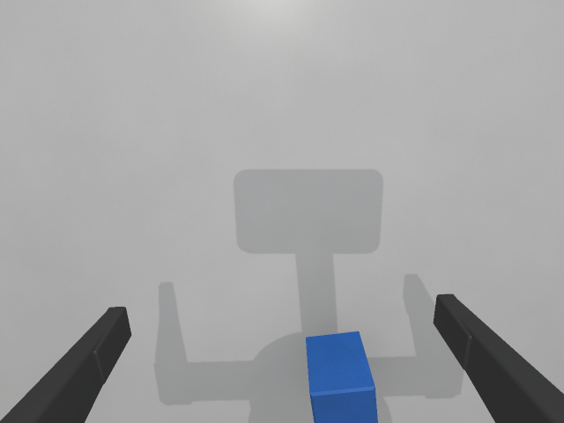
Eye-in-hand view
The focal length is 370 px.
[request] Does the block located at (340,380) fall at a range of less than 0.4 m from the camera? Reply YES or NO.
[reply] YES.
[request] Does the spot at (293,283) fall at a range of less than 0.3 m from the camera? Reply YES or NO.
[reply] YES.
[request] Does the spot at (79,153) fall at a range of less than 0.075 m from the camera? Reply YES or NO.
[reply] NO.
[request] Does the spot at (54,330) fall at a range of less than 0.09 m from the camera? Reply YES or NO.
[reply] NO.
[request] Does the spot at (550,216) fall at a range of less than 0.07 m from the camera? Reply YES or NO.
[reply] NO.
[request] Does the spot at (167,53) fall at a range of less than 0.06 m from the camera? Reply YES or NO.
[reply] NO.
